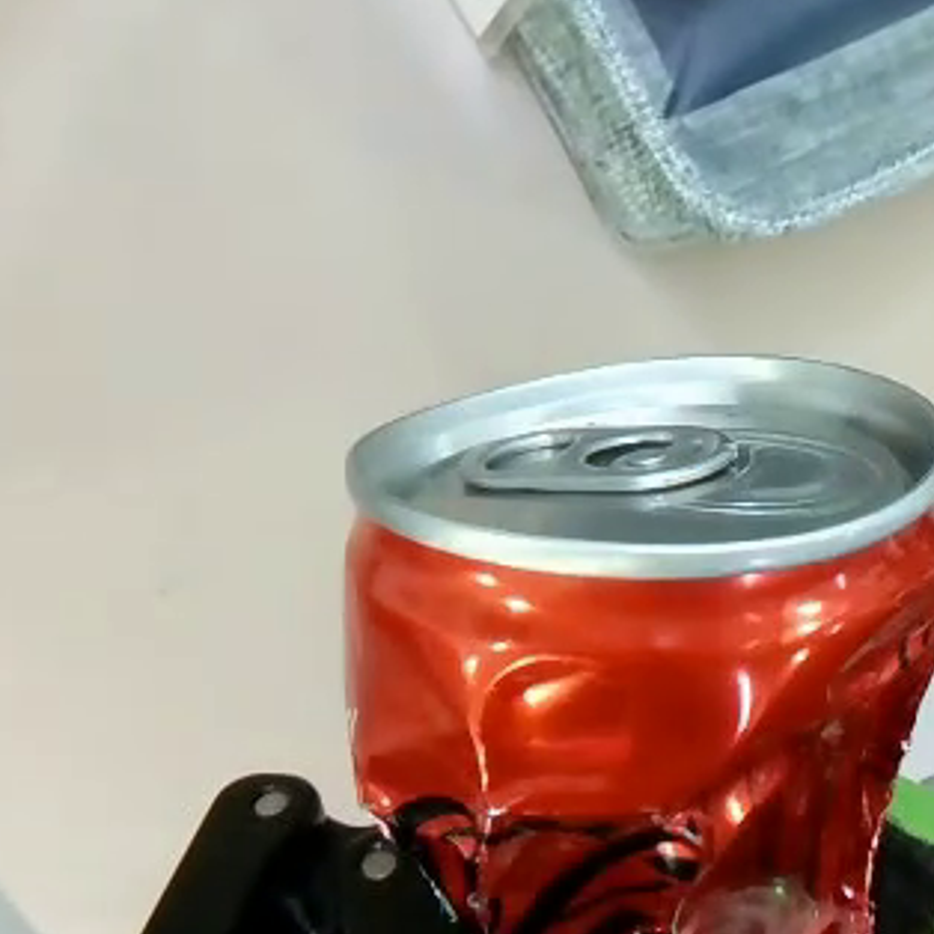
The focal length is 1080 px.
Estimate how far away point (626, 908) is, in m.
0.095
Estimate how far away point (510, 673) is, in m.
0.097
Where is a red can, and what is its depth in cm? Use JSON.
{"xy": [649, 608], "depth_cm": 9.4}
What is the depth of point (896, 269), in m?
0.345
